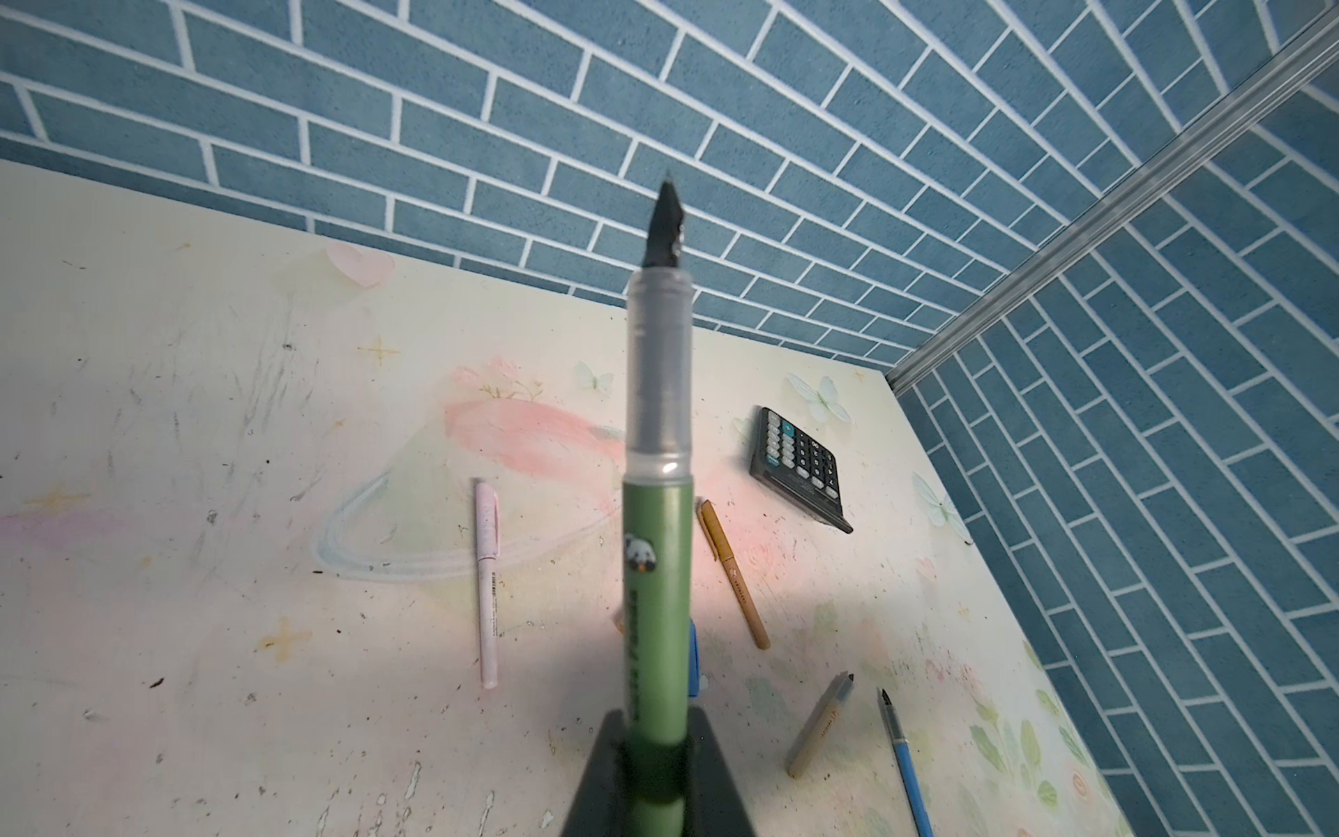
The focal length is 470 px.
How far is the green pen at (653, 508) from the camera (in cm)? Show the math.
Real size ≈ 1.1 cm
Opposite edges: (623, 508), (692, 508)
Size in pixels = 692 - 623 = 69 px
Depth = focal length × real size / size in pixels = 470 × 1.1 / 69 = 7.5 cm
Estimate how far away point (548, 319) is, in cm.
50.6
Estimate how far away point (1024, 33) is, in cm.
42.5
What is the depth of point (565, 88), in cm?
38.2
